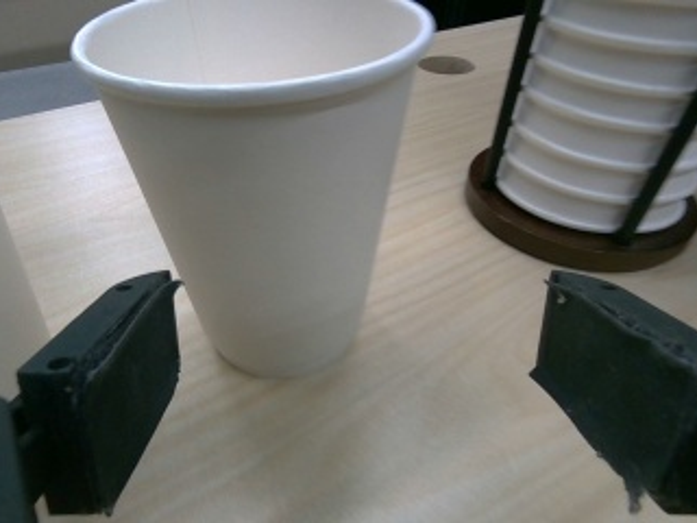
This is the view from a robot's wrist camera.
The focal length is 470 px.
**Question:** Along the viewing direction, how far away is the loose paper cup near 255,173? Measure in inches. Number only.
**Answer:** 4.0

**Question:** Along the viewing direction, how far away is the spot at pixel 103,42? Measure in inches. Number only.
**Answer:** 4.7

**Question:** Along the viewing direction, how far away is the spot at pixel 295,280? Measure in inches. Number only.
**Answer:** 5.1

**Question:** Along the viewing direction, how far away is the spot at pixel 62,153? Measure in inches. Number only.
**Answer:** 11.1

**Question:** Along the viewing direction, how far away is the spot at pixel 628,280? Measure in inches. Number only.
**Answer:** 8.2

